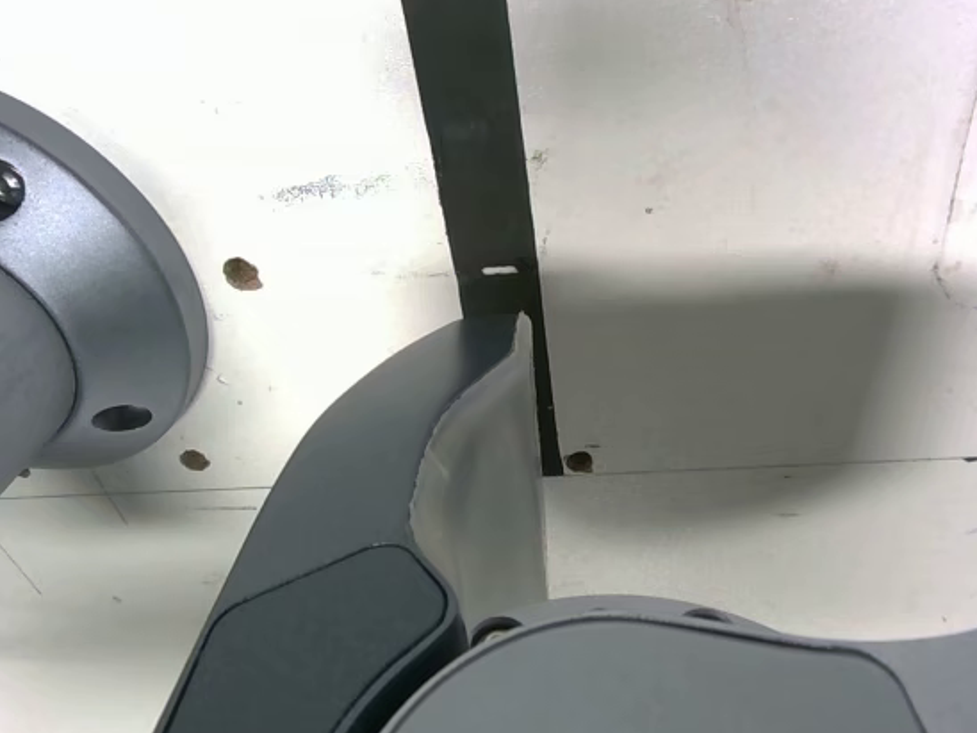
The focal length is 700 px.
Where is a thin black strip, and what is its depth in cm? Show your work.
Pixel: (475, 173)
Edge pixels: (444, 222), (530, 206)
Apparent size = √((530 - 444)² + (222 - 206)²) = 87 px
Real size ≈ 2.0 cm
Distance = focal length × real size / apparent size = 700 × 2.0 / 87 = 16.1 cm
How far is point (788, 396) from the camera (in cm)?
18.5
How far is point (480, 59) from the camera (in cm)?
13.7
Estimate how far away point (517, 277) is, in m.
0.166
